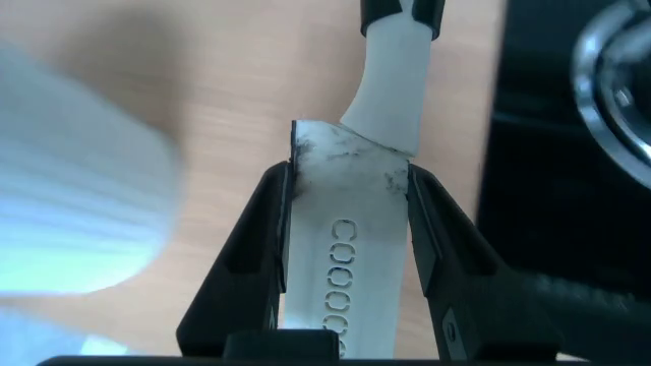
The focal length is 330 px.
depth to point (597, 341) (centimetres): 27.9
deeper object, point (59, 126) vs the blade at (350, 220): point (59, 126)
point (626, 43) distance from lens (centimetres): 31.4
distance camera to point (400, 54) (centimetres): 13.2
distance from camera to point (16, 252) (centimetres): 18.8
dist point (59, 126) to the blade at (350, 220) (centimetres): 18.6
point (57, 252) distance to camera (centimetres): 21.2
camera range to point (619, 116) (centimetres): 30.9
